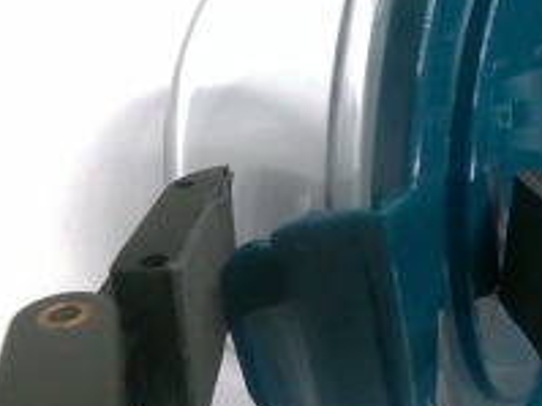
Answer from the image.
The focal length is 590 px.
Prompt: Checking: how far is the point at (516, 205) from my camera right now?
A. 5.1 centimeters
B. 10.5 centimeters
Response: B

Prompt: Find the depth of the point at (390, 58).
A. 5.9 centimeters
B. 15.1 centimeters
C. 9.4 centimeters
D. 3.7 centimeters
Response: C

Prompt: Checking: how far is the point at (197, 341) from my camera right now?
A. 2.1 centimeters
B. 8.6 centimeters
C. 4.3 centimeters
D. 17.2 centimeters
Response: B

Prompt: What's the depth to the point at (216, 222)?
A. 10.3 centimeters
B. 21.8 centimeters
Response: A

Prompt: The point at (197, 341) is how far from the point at (216, 222) in cm?
Response: 2.4 centimeters

Prompt: Estimate the camera's range to the point at (382, 12).
A. 5.7 centimeters
B. 3.3 centimeters
C. 9.6 centimeters
Response: C

Prompt: how far apart the point at (382, 12) and the point at (390, 58)
Measure in cm.
Response: 0.8 centimeters

